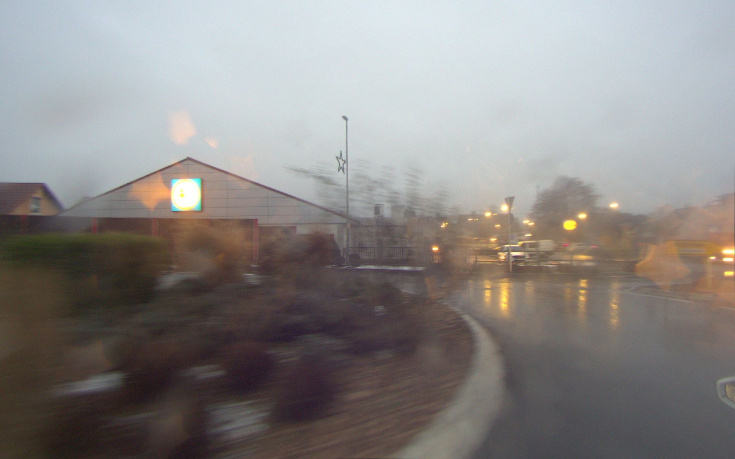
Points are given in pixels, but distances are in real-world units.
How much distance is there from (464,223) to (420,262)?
29.3 inches

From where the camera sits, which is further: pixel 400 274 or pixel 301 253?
pixel 301 253

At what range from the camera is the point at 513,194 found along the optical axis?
19288mm

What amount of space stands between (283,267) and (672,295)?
11006mm

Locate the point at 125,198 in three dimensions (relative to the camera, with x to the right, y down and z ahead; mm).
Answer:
(-19428, -2599, 29891)

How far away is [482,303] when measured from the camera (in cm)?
871

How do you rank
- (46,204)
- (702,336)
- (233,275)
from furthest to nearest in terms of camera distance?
(46,204) > (702,336) > (233,275)

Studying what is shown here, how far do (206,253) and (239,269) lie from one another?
0.76 meters

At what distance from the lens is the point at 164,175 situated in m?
30.0

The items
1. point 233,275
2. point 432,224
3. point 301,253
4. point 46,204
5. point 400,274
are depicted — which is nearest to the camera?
point 432,224

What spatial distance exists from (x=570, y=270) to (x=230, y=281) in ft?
57.0

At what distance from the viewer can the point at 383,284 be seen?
5200 mm

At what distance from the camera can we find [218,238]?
6.88 m

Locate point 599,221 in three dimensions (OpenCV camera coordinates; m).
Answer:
(33.41, -1.50, 54.92)

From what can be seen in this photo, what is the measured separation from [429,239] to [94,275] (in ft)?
13.9

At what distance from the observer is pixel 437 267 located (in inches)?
157

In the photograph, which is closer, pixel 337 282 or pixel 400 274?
pixel 400 274

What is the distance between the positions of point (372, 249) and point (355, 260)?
488mm

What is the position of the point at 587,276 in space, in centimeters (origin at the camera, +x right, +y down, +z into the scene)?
(1149, 224, 1991)

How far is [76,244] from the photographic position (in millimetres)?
4647

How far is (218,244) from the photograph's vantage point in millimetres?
6795

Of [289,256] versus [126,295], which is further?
[289,256]

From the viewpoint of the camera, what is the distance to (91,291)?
4714 mm
